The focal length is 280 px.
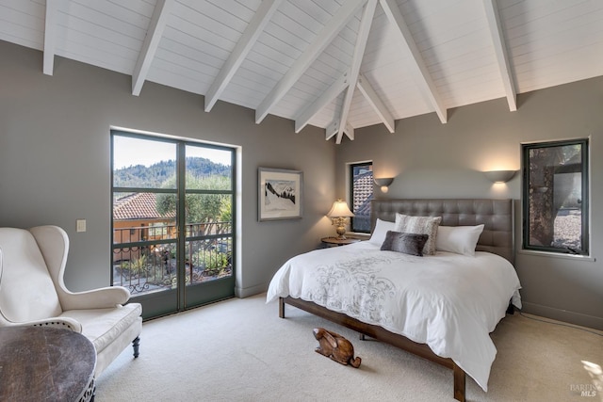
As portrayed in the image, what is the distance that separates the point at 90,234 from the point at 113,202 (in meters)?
0.41

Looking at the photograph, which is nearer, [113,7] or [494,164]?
[113,7]

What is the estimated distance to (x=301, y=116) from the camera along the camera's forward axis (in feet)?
14.7

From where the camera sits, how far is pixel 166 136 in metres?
3.33

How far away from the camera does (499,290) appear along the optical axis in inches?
103

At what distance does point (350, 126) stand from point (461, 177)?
2006 millimetres

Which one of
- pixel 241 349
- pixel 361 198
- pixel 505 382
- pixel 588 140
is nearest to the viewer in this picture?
pixel 505 382

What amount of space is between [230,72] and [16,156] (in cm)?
207

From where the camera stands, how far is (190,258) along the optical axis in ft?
12.0

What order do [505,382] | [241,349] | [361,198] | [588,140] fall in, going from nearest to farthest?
[505,382]
[241,349]
[588,140]
[361,198]

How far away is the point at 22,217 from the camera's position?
2451mm

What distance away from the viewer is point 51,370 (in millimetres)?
948

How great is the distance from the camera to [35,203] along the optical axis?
251 centimetres

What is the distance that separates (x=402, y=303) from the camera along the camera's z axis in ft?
7.30

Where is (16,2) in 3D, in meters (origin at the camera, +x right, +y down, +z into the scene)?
(-2.21, -1.54, 2.18)

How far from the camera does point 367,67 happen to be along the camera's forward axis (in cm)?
369

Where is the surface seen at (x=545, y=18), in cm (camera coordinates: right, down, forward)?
(225, -169, 259)

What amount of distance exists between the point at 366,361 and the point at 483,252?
2.06m

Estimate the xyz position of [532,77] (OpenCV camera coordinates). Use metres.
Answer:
(2.64, -1.41, 3.21)

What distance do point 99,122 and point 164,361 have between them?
7.74ft

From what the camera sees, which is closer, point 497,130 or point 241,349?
point 241,349

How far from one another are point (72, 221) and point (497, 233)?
4728mm

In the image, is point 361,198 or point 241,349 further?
point 361,198
